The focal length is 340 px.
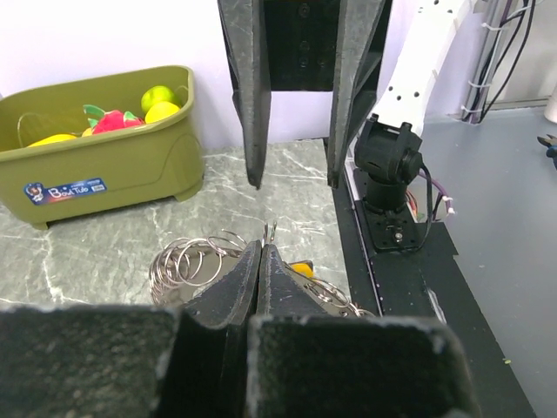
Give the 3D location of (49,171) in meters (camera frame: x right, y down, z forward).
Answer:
(-0.350, -0.060, 0.518)

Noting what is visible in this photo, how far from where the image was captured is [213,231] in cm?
56.5

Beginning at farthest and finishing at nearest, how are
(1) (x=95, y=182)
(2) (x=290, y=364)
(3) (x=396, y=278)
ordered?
(1) (x=95, y=182) > (3) (x=396, y=278) > (2) (x=290, y=364)

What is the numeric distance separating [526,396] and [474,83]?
0.59m

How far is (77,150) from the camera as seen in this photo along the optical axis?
1.646 feet

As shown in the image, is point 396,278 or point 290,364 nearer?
point 290,364

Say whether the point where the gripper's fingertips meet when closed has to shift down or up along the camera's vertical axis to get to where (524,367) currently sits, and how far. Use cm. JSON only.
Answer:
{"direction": "down", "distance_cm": 14.8}

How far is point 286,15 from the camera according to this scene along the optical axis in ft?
0.55

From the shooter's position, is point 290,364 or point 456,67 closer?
point 290,364

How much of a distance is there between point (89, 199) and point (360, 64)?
56.5 cm

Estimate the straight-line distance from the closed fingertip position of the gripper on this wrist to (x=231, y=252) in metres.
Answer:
0.37

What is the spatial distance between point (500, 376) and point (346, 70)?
378 millimetres

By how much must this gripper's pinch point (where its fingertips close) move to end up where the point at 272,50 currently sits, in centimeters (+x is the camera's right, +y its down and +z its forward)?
(0.3, -10.4, 3.4)

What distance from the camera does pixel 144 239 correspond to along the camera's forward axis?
56.5 centimetres

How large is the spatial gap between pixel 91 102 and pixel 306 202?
50.1cm

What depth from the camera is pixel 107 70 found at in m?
0.70

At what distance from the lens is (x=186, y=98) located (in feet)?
2.29

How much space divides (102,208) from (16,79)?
0.38m

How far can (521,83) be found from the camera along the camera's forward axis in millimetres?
787

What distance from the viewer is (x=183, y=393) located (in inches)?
1.57

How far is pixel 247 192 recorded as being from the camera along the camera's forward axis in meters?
0.63

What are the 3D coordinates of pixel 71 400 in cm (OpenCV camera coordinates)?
(-1.7, 1.6, 2.9)

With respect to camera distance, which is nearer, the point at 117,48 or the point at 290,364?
the point at 290,364

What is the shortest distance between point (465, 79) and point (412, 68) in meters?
0.36

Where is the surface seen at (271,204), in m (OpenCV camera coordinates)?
(-0.011, -0.012, 0.600)

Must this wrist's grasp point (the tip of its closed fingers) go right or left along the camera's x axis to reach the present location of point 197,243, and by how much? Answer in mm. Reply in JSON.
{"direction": "left", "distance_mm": 120}

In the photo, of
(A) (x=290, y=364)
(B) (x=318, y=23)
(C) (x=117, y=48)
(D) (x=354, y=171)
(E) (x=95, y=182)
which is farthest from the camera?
(C) (x=117, y=48)
